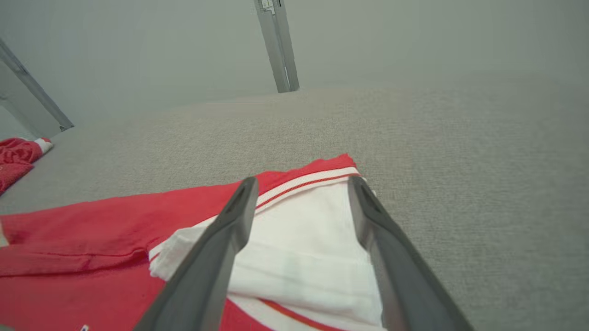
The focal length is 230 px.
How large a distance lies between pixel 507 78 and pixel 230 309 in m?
0.441

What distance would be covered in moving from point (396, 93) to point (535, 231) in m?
0.230

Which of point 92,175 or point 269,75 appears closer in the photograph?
point 92,175

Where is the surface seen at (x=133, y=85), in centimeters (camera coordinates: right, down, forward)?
(-57.1, -28.0, 78.8)

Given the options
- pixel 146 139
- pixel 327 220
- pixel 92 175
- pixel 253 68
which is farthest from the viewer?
pixel 253 68

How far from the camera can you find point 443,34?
0.562m

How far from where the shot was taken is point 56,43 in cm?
71.6

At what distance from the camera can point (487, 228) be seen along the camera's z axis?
15.5cm

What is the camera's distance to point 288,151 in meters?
0.257

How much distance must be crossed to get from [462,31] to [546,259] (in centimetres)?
63.0

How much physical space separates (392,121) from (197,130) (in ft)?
0.891

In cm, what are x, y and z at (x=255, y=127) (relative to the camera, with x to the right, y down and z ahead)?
(-5.3, -5.1, 31.1)

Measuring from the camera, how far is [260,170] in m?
0.239

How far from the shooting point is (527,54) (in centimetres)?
55.3

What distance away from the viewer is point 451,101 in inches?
11.03

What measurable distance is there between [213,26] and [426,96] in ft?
1.950

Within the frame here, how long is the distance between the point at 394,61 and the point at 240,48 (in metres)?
0.436

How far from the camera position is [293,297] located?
0.131 metres

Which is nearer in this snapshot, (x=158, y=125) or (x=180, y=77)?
(x=158, y=125)

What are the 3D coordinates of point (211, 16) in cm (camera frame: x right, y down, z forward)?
(-22.5, -40.4, 60.8)

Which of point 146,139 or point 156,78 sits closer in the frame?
point 146,139

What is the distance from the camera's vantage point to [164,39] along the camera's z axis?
665 millimetres

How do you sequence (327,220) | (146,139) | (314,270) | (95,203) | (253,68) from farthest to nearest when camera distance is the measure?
1. (253,68)
2. (146,139)
3. (95,203)
4. (327,220)
5. (314,270)
